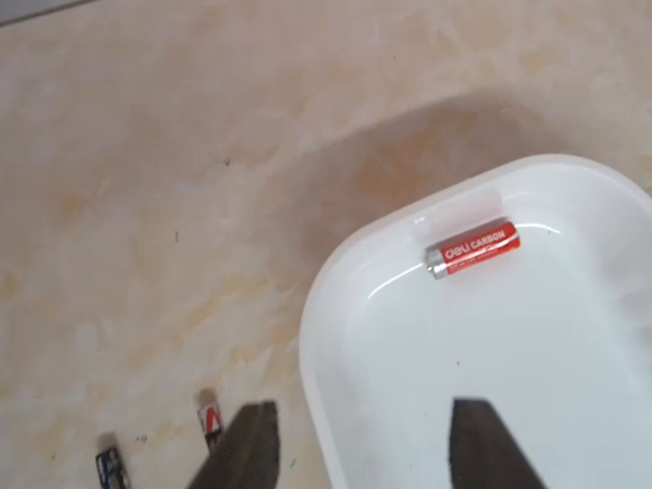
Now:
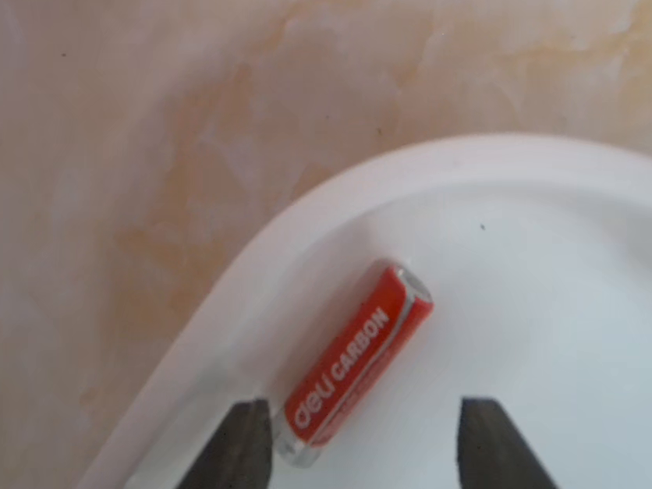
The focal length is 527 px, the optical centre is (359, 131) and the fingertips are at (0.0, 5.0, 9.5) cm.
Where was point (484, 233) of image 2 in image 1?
[548, 235]
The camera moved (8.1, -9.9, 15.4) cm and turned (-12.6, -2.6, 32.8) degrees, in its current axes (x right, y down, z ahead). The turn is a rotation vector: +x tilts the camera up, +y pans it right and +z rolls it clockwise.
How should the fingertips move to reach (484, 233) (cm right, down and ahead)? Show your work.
Match in image 1: (548, 235)
Lens distortion: small
With the camera's turn undone = (548, 235) rotated by (12.6, 2.6, -32.8) degrees = (569, -3)
Shift in y = -3 - 233 = -236 px
Pixels from centre = -3 - 131 = -134 px
Depth = (focal length * move down - pixels from centre * move ahead) / shift = (527 * (-9.9) - (-134) * 15.4) / (-236) = (-5217.3 - (-2063.6)) / (-236) = -3153.7 / (-236) = 13.4 cm
Right of the camera ~ 3.2 cm
Down from the camera ~ 2.4 cm
Offset = (right, down, depth) - fingertips = (3.2, 2.4, 13.4) - (0.0, 5.0, 9.5) = (3.2, -2.6, 3.9) cm
Is that point where the fingertips would close? no
